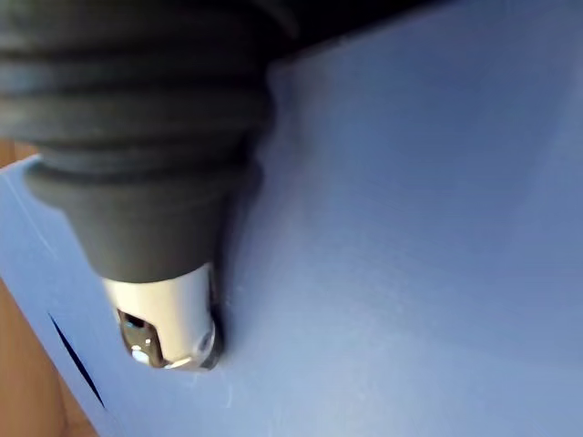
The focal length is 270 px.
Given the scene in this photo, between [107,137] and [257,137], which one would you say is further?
[257,137]

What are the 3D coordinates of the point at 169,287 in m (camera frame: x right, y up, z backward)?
(-0.037, -0.019, -0.090)

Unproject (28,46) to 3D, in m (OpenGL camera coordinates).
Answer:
(-0.043, 0.031, -0.045)

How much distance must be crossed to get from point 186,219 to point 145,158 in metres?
0.018

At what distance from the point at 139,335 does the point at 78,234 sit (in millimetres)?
51

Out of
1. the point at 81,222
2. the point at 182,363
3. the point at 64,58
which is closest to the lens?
the point at 64,58

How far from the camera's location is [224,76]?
5.7cm

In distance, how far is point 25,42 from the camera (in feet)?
0.146

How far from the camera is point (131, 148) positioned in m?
0.059

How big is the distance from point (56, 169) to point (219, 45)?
0.164 feet

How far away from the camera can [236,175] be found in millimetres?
73

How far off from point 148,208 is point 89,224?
1.6 centimetres

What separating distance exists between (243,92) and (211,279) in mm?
101

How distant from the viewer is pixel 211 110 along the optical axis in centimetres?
6.1

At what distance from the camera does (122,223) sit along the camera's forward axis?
71 mm

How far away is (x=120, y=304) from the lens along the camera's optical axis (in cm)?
9.8

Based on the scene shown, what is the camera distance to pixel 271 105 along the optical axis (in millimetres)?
87

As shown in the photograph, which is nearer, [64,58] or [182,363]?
[64,58]

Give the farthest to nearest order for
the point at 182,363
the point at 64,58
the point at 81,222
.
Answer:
the point at 182,363
the point at 81,222
the point at 64,58

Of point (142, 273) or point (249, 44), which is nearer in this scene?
point (249, 44)

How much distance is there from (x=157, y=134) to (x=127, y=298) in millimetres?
62

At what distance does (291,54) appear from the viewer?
2.41 inches

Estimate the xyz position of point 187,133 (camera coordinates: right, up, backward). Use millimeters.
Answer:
(-22, 22, -63)
